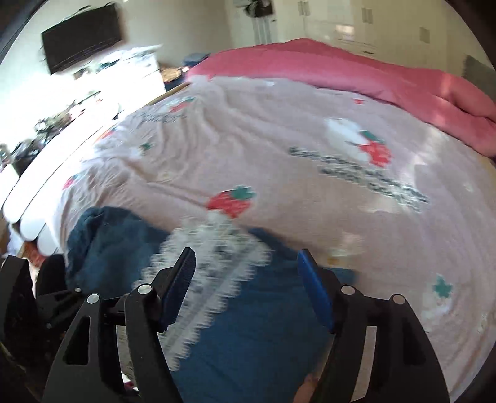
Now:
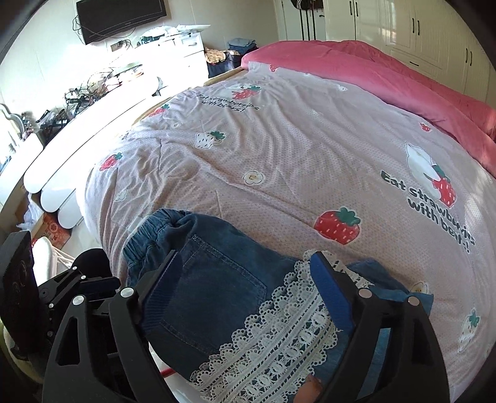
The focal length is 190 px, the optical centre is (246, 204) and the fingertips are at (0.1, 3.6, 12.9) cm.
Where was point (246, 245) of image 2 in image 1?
[138, 227]
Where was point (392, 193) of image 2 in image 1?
[301, 164]
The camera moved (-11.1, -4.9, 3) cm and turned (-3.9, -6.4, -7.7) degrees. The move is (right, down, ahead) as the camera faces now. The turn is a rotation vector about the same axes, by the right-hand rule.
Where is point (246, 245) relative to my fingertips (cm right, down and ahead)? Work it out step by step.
In image 1: (138, 227)
Lens distortion: too large to triangulate
Estimated depth ≈ 19.6 cm
Right of the camera = (x - centre x) · depth / focal length = (246 - 246) · 19.6 / 190 = 0.0 cm
Down from the camera = (y - centre y) · depth / focal length = (245 - 204) · 19.6 / 190 = 4.2 cm
From the fingertips = (right, down, depth) - fingertips = (0.0, 4.2, 19.6) - (0.1, 3.6, 12.9) = (-0.1, 0.6, 6.7) cm
Is that point where the fingertips would close? no
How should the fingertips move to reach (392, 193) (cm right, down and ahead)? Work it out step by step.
In image 1: (301, 164)
Lens distortion: too large to triangulate
Estimated depth ≈ 23.7 cm
Right of the camera ≈ 23.5 cm
Down from the camera ≈ -1.7 cm
From the fingertips = (right, down, depth) - fingertips = (23.5, -1.7, 23.7) - (0.1, 3.6, 12.9) = (23.4, -5.3, 10.8) cm
Is that point where the fingertips would close? no
